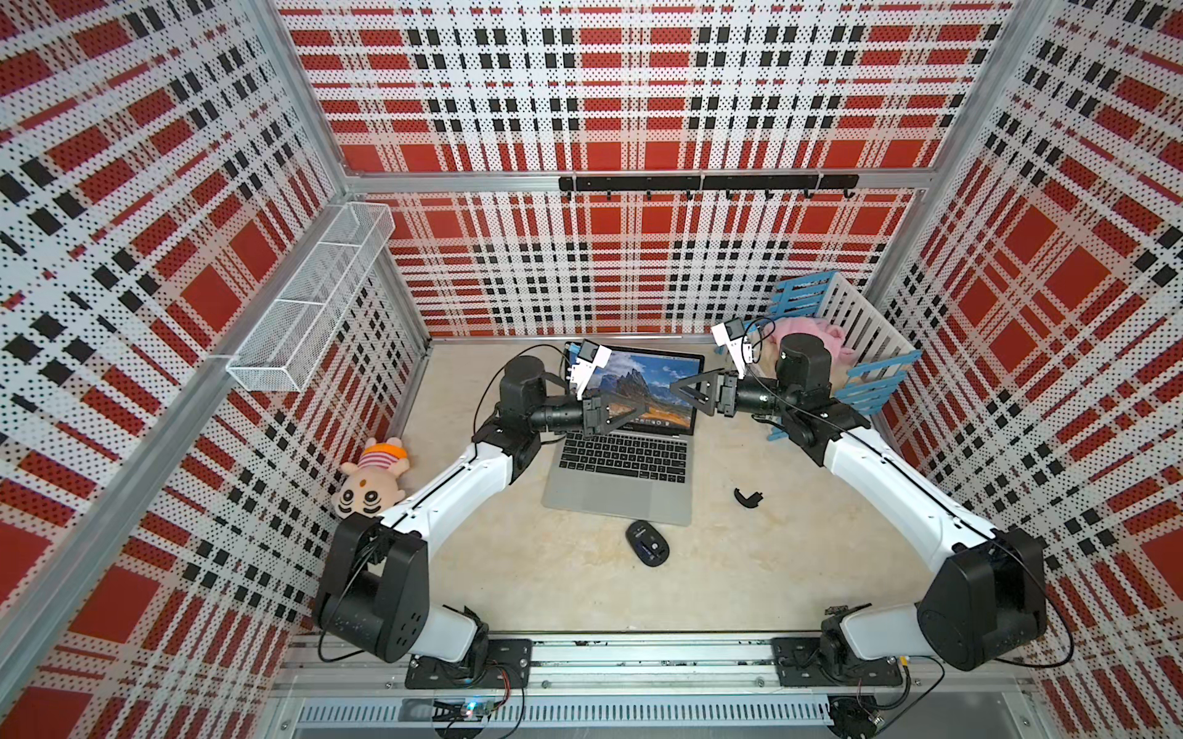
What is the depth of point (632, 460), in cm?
99.1
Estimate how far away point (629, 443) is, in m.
1.02
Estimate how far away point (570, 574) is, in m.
0.85
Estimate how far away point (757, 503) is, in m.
0.93
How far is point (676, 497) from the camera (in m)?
0.95
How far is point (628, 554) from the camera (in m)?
0.87
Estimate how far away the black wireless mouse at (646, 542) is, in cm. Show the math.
Edge pixels: (628, 523), (665, 560)
Physical span ≈ 9.7 cm
Span in pixels = √((665 − 628)² + (560 − 523)²) = 52 px
Focal length ≈ 450 px
Depth = focal length × physical span ÷ span in pixels = 450 × 9.7 ÷ 52 = 83.9 cm
